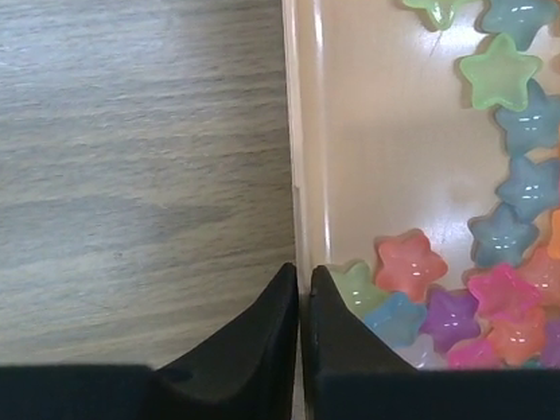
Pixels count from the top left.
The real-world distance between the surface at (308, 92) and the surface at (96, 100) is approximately 2 inches.
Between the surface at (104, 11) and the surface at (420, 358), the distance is 5 inches.
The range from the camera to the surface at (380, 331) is 6 inches.
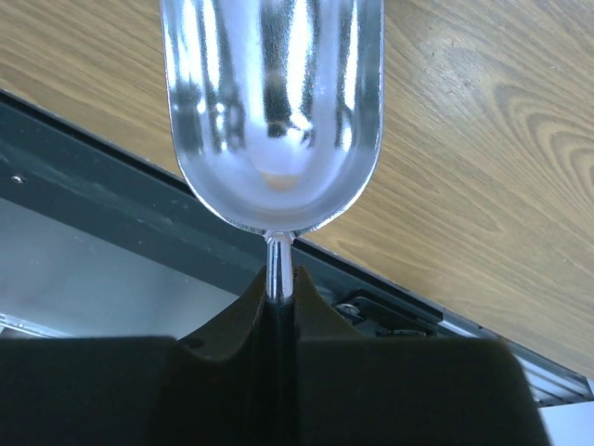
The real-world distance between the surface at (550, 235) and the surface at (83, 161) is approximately 15 inches.
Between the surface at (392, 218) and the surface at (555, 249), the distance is 5 inches.
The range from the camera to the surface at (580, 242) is 11 inches.
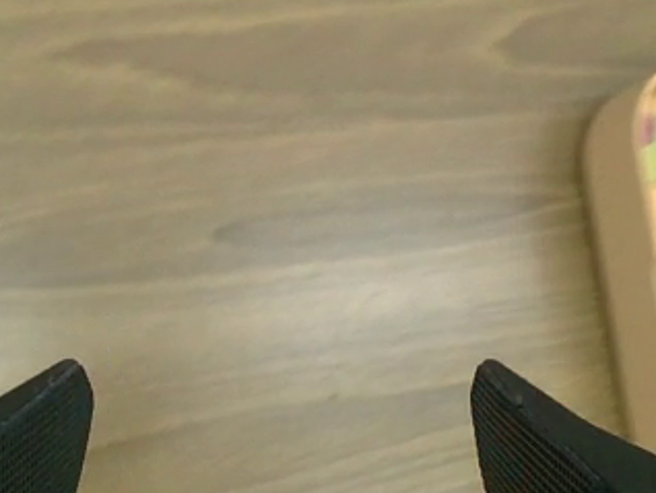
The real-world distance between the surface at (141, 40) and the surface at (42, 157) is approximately 2 inches.
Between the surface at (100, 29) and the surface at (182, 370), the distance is 5 inches.
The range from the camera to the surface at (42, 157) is 11 inches.
